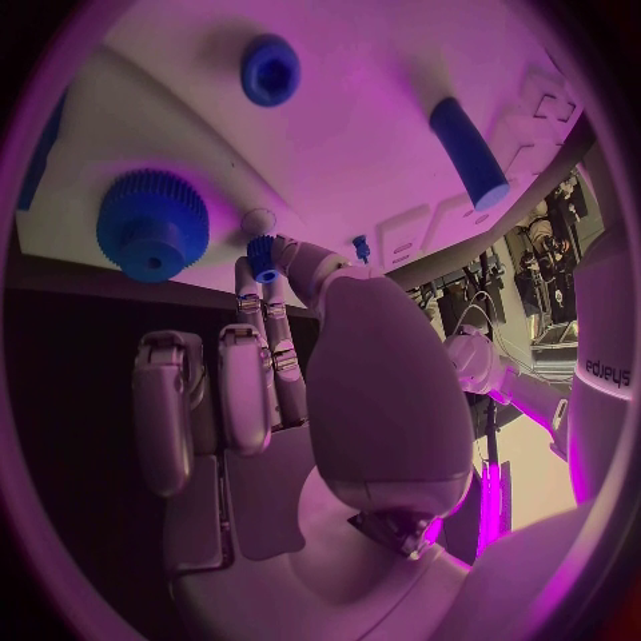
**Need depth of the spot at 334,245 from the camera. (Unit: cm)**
16.3cm

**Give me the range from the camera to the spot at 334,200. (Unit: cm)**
9.9cm

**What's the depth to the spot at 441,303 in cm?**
124.6cm

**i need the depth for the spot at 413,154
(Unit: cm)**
7.2cm

